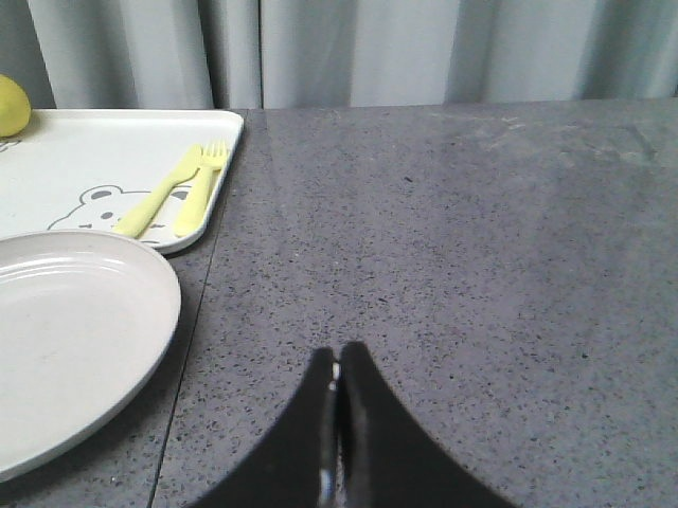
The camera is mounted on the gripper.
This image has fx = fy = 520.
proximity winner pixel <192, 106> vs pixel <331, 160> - pixel <331, 160>
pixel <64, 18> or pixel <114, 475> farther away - pixel <64, 18>
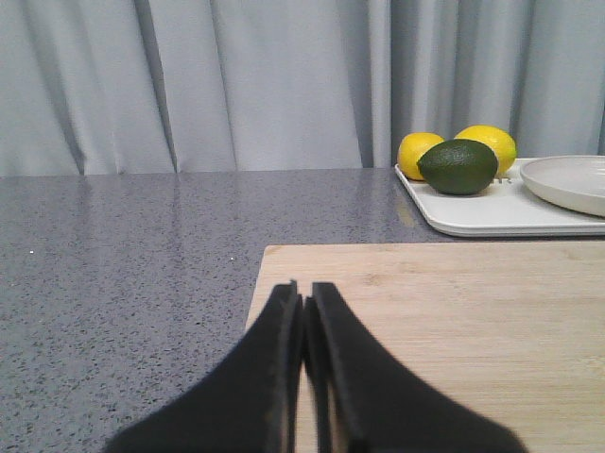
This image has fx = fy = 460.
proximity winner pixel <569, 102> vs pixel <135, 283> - pixel <135, 283>
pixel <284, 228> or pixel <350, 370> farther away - pixel <284, 228>
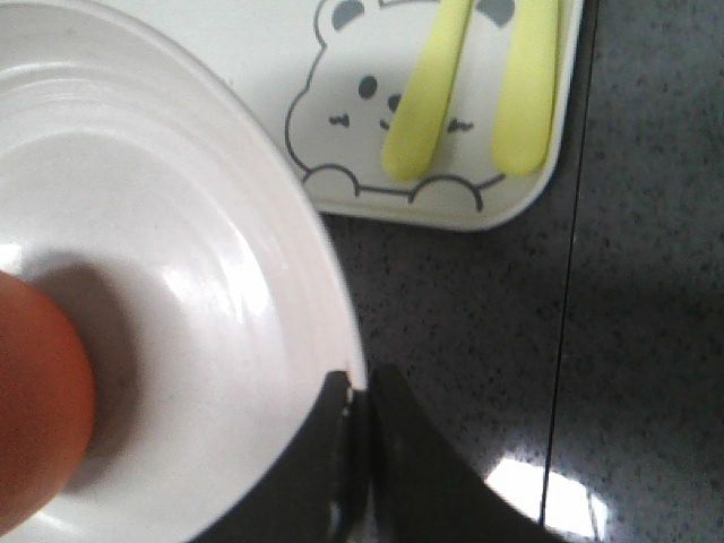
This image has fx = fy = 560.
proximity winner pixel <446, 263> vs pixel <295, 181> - pixel <295, 181>
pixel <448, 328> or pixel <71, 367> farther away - pixel <448, 328>
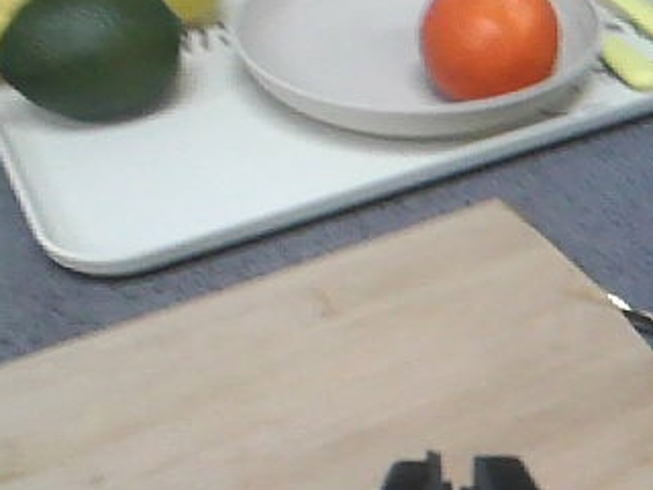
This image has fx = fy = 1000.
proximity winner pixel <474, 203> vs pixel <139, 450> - pixel <139, 450>
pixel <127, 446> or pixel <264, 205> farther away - pixel <264, 205>
